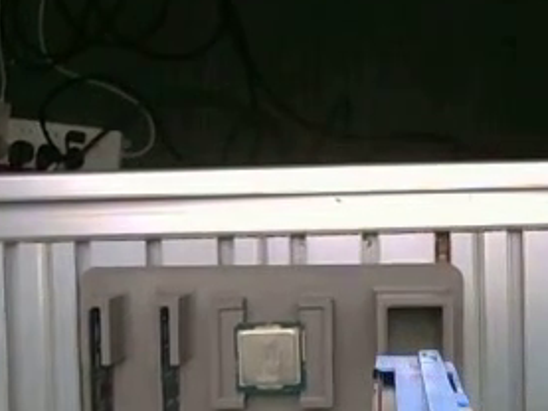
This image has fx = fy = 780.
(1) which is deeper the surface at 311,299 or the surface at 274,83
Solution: The surface at 274,83.
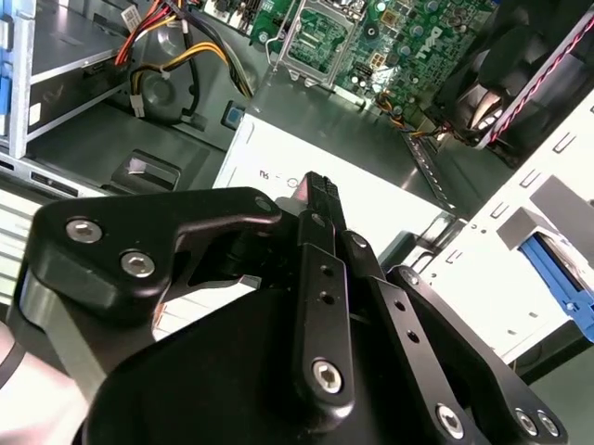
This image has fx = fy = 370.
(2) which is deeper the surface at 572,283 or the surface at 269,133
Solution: The surface at 572,283.
